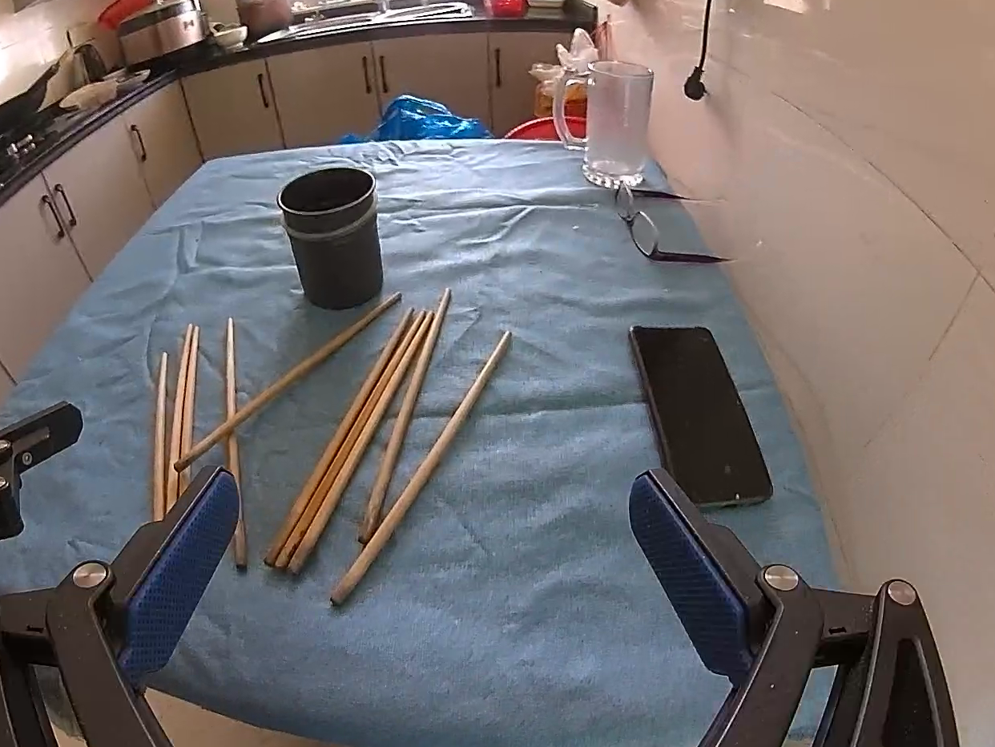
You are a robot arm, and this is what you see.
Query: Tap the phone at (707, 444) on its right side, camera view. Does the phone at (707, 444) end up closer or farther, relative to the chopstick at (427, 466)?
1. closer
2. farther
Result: 1
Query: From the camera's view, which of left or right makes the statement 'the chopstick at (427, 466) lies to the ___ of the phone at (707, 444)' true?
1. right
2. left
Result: 2
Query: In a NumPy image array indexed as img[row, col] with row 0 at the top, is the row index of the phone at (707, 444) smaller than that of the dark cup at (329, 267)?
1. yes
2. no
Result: 2
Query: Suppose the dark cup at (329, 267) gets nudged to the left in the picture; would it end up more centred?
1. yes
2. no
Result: 2
